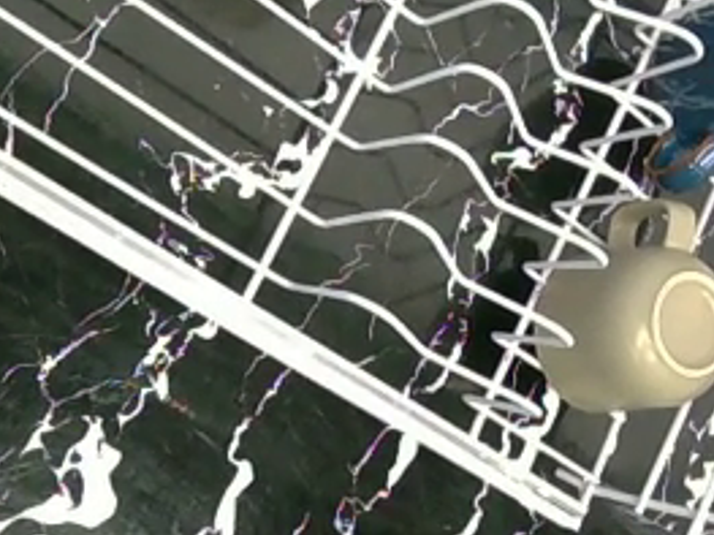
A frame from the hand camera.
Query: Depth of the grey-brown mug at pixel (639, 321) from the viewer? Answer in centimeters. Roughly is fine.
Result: 40 centimeters
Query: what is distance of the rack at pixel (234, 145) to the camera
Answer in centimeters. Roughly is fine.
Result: 42 centimeters
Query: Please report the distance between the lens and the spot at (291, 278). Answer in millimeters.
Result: 418 millimeters
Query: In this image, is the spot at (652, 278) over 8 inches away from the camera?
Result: yep
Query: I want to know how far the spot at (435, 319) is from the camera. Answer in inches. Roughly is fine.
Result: 18 inches
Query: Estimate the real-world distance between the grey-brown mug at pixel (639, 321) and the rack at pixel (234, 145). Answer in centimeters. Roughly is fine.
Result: 17 centimeters
